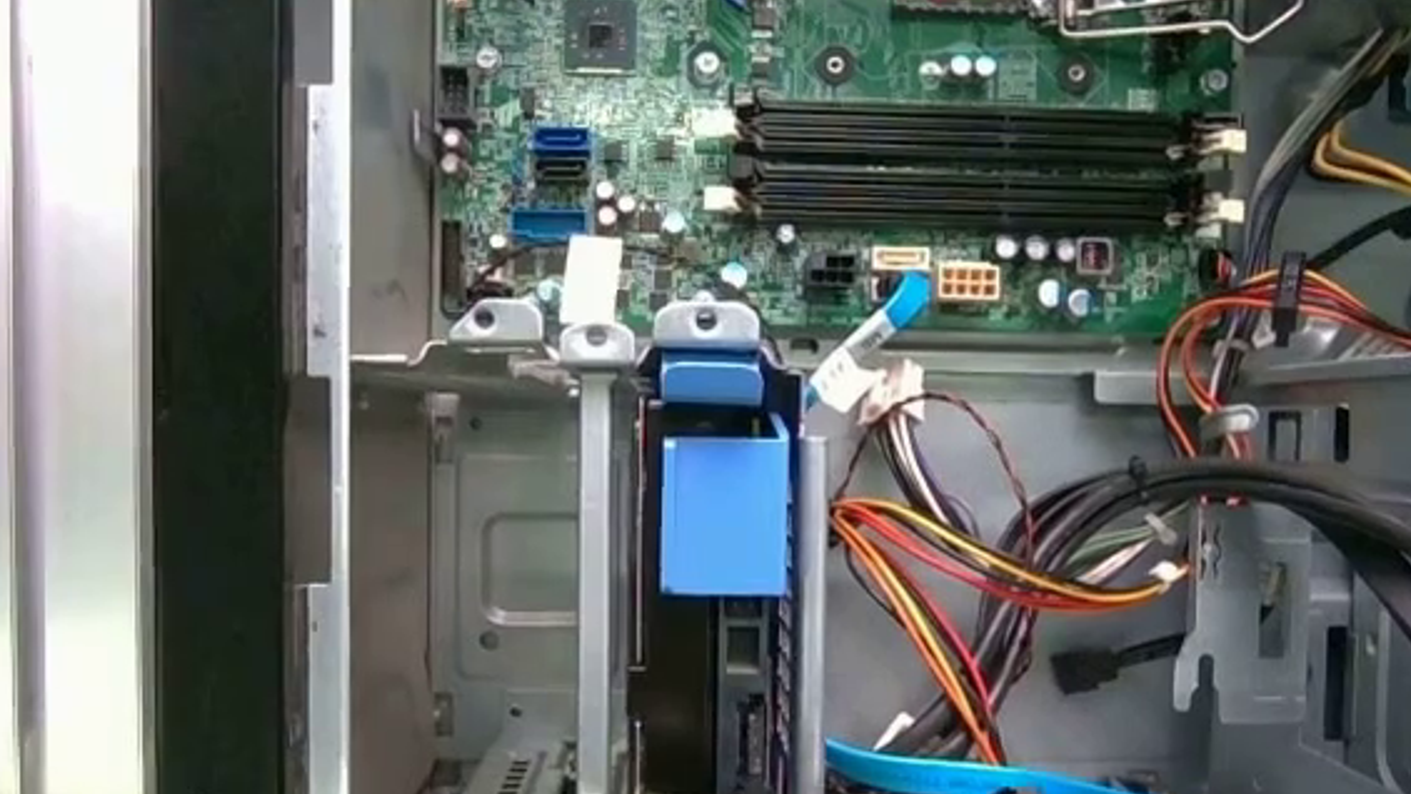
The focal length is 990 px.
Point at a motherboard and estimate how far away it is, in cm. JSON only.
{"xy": [782, 71], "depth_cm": 30.4}
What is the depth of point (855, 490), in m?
0.32
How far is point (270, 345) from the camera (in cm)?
14.6
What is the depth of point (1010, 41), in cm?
30.7
